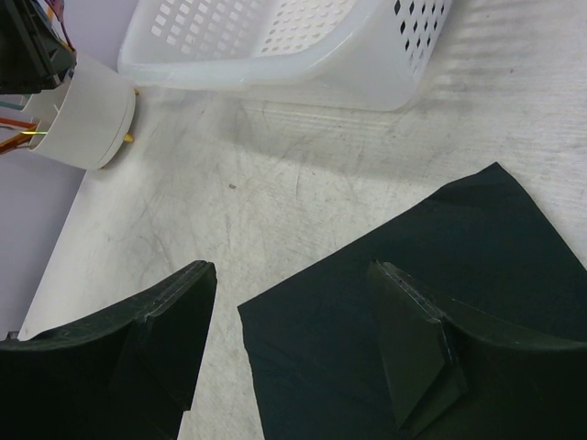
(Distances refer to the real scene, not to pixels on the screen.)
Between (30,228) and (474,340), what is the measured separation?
703 mm

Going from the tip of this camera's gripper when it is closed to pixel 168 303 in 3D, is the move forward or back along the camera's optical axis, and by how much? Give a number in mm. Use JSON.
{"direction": "back", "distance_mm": 54}

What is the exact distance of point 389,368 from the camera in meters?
0.118

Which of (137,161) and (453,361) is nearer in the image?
(453,361)

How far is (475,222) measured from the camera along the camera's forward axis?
0.185 m

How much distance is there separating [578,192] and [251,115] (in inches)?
10.16

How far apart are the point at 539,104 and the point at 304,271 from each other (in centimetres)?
16.5

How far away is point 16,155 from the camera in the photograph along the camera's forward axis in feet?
1.817

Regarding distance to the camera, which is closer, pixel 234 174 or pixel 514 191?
pixel 514 191

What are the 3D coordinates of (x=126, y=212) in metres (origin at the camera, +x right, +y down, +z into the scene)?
(-0.208, -0.008, 0.453)

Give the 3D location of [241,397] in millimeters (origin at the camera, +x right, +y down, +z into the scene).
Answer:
(-35, 126, 252)

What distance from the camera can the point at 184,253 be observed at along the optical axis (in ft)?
1.134

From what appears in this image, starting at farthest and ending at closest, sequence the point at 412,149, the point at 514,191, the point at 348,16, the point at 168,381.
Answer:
the point at 412,149, the point at 514,191, the point at 348,16, the point at 168,381

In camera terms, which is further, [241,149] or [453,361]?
[241,149]

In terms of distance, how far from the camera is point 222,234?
12.46 inches

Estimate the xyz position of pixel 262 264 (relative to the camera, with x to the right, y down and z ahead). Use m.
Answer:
(-0.022, 0.035, 0.276)

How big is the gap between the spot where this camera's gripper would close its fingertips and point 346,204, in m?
0.104

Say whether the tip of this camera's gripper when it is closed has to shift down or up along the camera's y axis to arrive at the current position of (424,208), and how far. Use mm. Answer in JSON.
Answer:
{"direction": "up", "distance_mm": 25}

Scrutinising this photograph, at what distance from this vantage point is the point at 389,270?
0.410 ft

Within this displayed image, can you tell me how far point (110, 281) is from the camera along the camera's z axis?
429 mm

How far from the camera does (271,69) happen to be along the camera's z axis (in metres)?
0.158

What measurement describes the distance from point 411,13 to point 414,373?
17.0cm

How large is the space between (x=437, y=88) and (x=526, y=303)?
0.135 meters

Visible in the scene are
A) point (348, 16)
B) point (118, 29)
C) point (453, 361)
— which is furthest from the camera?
point (118, 29)

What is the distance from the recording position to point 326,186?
25.7 centimetres

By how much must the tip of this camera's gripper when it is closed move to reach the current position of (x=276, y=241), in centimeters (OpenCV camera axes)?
(-0.8, -0.2, 12.4)

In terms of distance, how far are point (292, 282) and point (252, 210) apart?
79 mm
